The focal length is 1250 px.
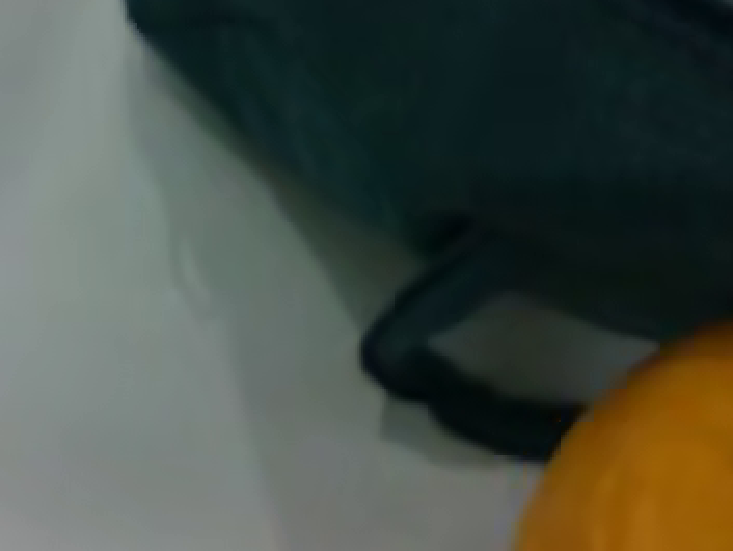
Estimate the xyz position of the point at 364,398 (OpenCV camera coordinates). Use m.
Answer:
(-0.001, 0.032, 0.328)

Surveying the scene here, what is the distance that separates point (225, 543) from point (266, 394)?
4.0cm

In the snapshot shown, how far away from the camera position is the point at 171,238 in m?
0.335

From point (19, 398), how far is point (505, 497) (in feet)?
0.408

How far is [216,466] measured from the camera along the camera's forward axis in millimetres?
308

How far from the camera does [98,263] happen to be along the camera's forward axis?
0.326 metres

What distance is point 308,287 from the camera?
13.32 inches

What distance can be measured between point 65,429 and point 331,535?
0.228 ft

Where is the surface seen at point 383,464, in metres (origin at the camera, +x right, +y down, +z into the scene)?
(0.004, 0.048, 0.320)

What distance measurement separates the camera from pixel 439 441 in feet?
1.073

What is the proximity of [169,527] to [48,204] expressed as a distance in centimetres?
9.3

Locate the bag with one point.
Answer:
(524, 111)

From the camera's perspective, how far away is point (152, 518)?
29.7 cm

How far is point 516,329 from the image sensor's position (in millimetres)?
334

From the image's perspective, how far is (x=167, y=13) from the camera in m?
0.297
